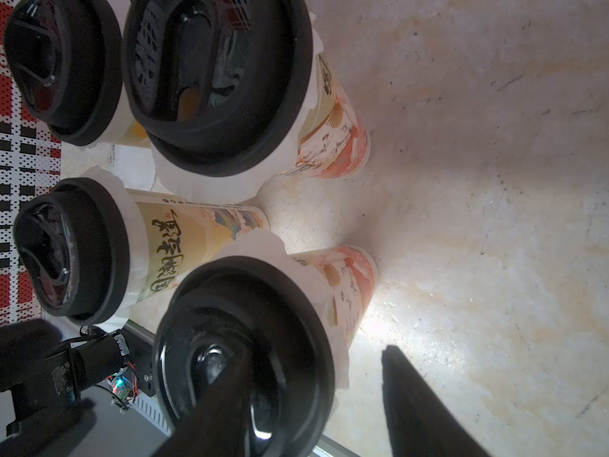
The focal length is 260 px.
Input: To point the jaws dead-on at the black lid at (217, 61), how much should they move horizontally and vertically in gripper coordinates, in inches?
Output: left 1.5 in, up 3.8 in
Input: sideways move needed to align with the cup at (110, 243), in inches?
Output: left 4.8 in
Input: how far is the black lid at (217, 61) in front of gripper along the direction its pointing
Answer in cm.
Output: around 4.9 cm
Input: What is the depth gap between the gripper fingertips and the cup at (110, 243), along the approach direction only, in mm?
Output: around 68 mm
